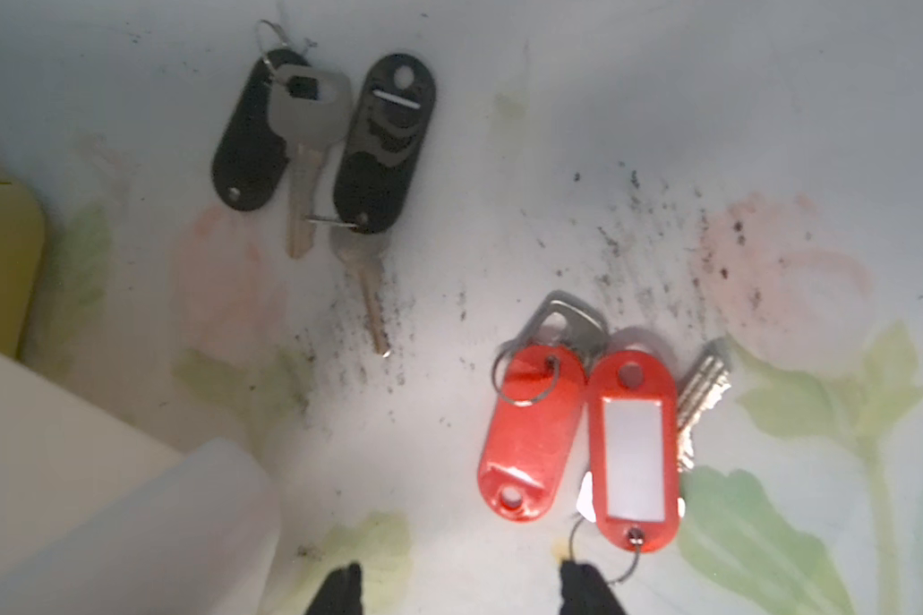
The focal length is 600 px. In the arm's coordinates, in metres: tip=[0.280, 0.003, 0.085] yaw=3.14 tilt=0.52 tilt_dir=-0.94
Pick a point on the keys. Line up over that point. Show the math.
Keys: pixel (635, 457)
Where the gripper would land: (533, 435)
Error right in the image ≈ 0.026 m
Error up in the image ≈ -0.003 m
Image right, in the arm's axes = (cos(yaw), sin(yaw)) = (cos(3.14), sin(3.14)) = (-1.000, 0.002)
Image up, in the arm's axes = (-sin(yaw), cos(yaw)) = (-0.002, -1.000)
Move = error right × image right + error up × image up = 0.026 × (-1.000, 0.002) + (-0.003) × (-0.002, -1.000) = (-0.026, 0.003) m
Goal = tip + move = (0.280, 0.003) + (-0.026, 0.003) = (0.254, 0.006) m
Length of the move = √((-0.026)² + 0.003²) = 0.026 m
Lined up before moving (within 0.02 m)? 0.026 ≥ 0.02, so no
